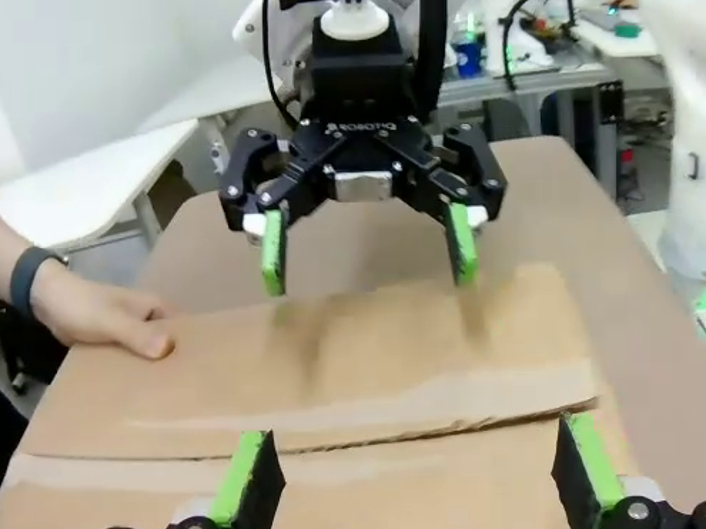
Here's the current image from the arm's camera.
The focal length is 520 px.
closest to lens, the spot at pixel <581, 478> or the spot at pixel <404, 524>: The spot at pixel <581, 478>
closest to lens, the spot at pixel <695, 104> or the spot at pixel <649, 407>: The spot at pixel <649, 407>
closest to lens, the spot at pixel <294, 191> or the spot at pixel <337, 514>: The spot at pixel <337, 514>
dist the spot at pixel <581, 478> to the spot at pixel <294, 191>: 201 millimeters
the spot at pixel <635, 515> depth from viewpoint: 85 millimeters
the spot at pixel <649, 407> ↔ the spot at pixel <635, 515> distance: 281 millimeters
